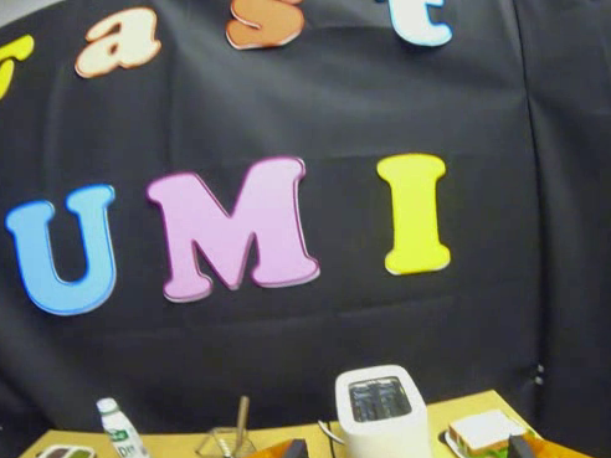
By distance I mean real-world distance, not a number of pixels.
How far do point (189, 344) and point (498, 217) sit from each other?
33.05 inches

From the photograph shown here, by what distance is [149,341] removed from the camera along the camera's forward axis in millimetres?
885

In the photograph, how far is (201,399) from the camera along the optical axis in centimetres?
88.6

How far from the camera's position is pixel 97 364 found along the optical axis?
2.866 ft

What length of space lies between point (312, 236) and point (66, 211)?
62.7cm

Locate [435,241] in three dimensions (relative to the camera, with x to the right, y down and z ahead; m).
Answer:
(0.307, 0.031, 0.920)

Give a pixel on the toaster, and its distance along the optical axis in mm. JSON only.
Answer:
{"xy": [385, 428], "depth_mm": 445}

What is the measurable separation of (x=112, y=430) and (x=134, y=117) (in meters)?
0.765

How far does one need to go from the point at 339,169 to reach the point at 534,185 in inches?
20.69

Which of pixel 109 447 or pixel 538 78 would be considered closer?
pixel 109 447

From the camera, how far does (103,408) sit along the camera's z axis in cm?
57.9

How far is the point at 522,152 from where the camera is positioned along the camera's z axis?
3.091 ft

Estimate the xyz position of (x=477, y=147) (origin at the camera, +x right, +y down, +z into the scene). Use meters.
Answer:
(0.424, -0.246, 0.934)

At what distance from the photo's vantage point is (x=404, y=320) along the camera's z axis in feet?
2.985

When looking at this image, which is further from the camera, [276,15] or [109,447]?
[276,15]

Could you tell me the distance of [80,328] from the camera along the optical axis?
873mm

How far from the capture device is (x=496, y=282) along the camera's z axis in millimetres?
924
